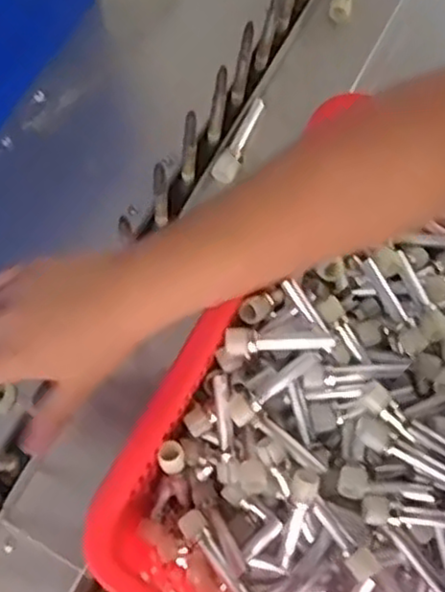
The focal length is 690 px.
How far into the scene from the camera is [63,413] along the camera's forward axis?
0.44 m

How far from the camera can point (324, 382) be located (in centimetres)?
63.6

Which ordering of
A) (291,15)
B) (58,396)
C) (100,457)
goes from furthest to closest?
1. (100,457)
2. (291,15)
3. (58,396)

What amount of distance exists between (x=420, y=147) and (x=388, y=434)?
0.29 m

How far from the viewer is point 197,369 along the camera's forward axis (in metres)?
0.65

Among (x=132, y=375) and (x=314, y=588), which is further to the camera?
(x=132, y=375)

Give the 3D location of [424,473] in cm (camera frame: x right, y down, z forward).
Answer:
(17.3, 15.2, 61.2)

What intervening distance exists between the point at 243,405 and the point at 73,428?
0.693ft

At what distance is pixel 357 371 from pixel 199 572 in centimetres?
22.7

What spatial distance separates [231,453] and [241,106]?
0.33 m

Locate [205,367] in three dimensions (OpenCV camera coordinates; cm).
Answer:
(-1.6, 6.5, 64.8)

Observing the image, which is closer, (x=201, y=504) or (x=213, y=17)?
(x=201, y=504)

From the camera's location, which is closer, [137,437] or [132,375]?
[137,437]

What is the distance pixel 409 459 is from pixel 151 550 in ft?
0.83

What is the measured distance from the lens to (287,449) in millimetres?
623

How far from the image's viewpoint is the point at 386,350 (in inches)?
25.90

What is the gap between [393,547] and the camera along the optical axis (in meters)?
0.64

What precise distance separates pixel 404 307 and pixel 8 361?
1.257 feet

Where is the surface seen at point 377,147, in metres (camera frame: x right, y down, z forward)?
(0.097, -0.094, 0.430)

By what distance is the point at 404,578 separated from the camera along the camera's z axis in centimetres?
65.6

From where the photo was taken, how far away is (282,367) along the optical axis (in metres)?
0.66

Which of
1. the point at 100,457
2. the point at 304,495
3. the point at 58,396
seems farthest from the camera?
the point at 100,457

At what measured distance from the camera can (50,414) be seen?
0.44 m
